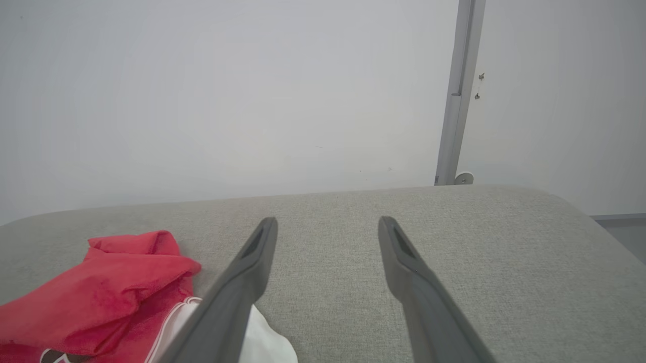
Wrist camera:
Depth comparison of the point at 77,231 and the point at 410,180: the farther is the point at 410,180.
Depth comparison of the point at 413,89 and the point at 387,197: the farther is the point at 413,89.
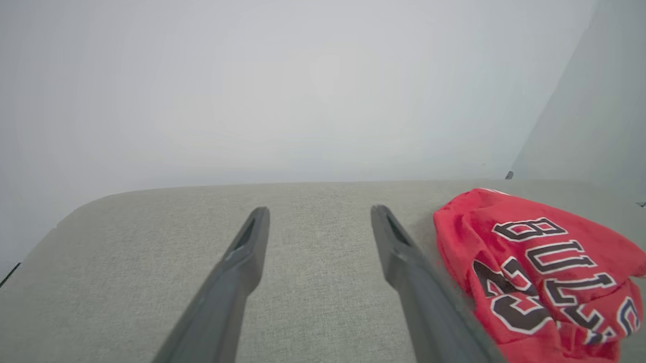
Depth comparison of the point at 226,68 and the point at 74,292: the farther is the point at 226,68.
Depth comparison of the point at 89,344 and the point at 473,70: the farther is the point at 473,70.
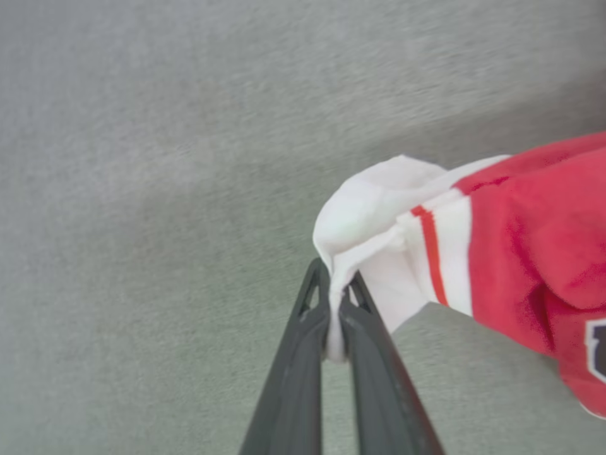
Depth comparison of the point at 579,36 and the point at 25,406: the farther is the point at 25,406.
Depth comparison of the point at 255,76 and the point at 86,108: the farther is the point at 86,108.
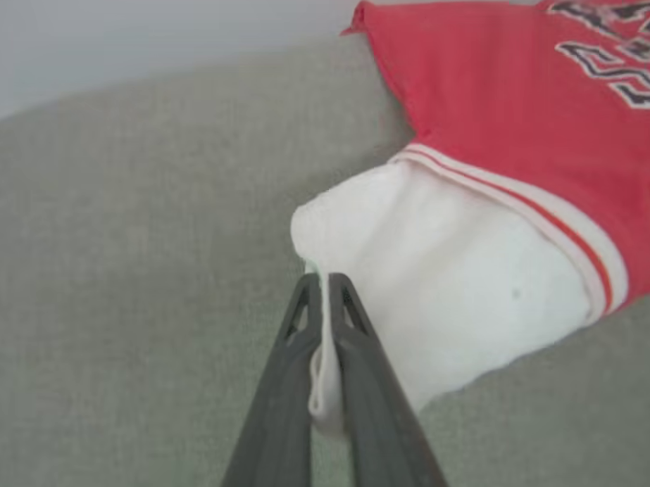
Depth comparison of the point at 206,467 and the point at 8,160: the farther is the point at 8,160.
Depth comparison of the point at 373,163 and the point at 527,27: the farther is the point at 527,27.
